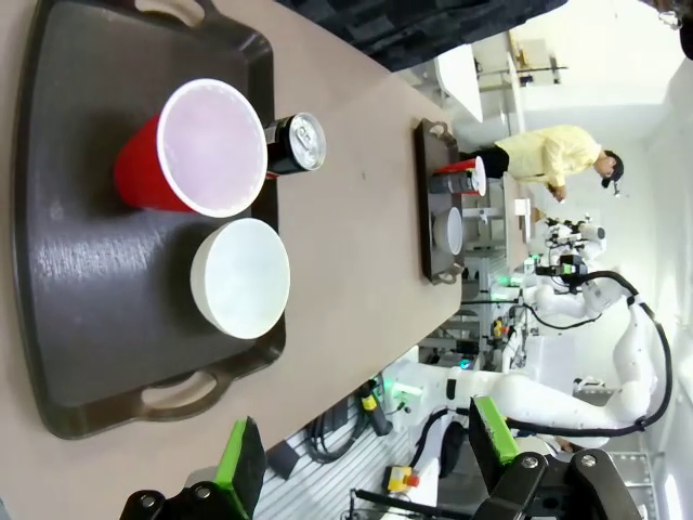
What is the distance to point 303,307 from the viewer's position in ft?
1.769

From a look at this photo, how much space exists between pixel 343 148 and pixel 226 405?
43.3 cm

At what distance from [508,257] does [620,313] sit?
2844 millimetres

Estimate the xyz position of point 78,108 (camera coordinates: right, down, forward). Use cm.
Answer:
(-21.6, -13.3, 25.8)

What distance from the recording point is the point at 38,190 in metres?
0.236

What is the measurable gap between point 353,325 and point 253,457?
542 mm

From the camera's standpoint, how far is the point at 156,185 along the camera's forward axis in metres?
0.251

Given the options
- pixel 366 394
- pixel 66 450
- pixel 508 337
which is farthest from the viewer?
pixel 508 337

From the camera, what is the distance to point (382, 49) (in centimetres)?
66.2

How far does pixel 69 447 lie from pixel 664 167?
5622 mm

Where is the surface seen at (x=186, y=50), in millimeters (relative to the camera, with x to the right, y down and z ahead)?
(-159, -230, 349)

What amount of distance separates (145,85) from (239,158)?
0.436 feet

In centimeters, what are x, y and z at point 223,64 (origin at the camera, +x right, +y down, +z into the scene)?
(-13.2, -23.4, 39.7)

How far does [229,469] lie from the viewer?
0.100 m

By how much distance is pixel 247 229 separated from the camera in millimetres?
368

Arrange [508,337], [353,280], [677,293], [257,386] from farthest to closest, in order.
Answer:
[677,293] → [508,337] → [353,280] → [257,386]

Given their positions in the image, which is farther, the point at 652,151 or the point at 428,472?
the point at 652,151

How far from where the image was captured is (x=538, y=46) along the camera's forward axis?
4321 mm

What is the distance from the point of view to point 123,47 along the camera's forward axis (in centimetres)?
28.3

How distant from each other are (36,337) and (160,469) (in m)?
0.194

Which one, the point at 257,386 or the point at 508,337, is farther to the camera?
the point at 508,337

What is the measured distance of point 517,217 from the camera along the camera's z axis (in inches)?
99.39

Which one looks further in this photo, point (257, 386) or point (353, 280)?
point (353, 280)
